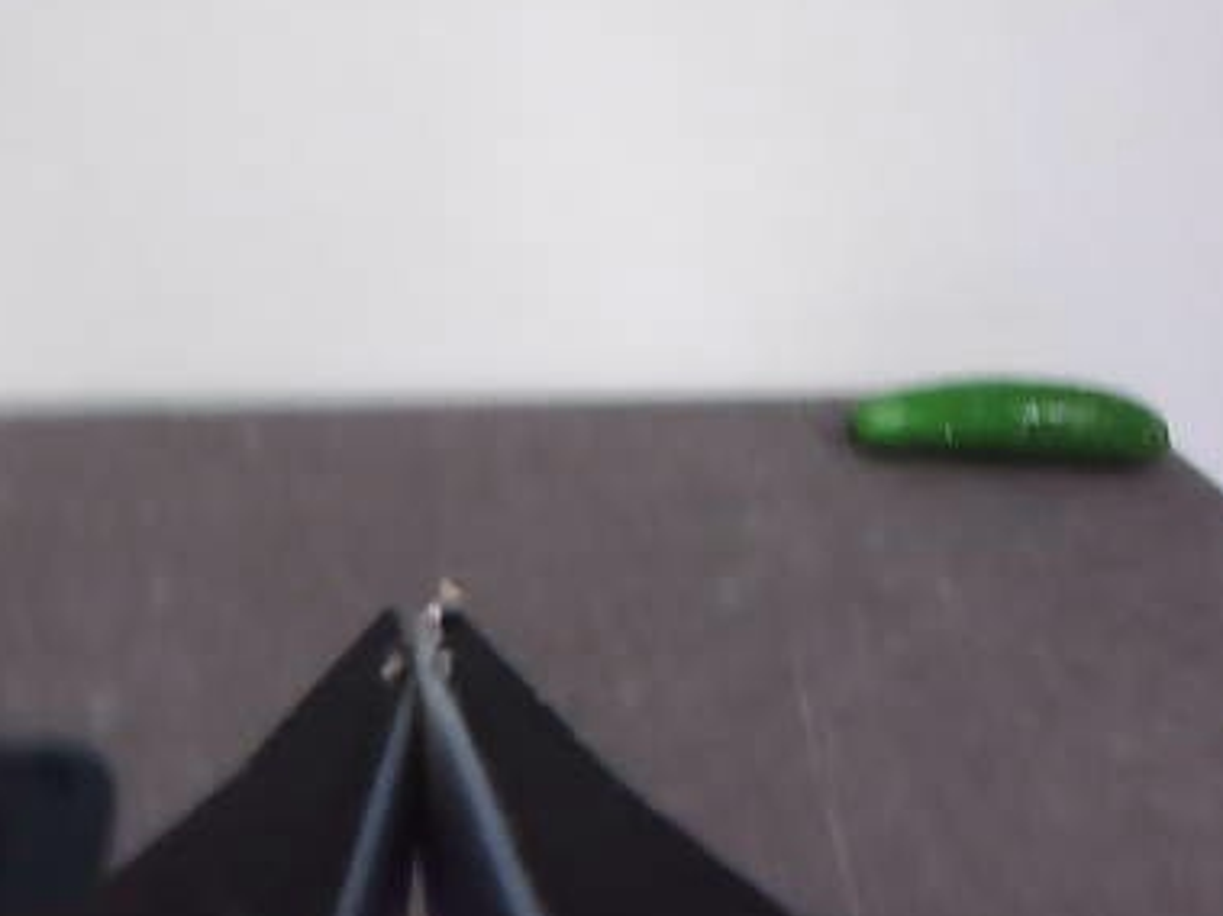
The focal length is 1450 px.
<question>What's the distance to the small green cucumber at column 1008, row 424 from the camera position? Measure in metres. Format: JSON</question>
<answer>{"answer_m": 0.784}</answer>
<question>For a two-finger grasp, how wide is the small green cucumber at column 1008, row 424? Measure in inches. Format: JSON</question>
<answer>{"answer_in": 1.8}</answer>
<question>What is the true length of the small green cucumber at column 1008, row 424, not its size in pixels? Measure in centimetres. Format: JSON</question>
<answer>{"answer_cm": 16.4}</answer>
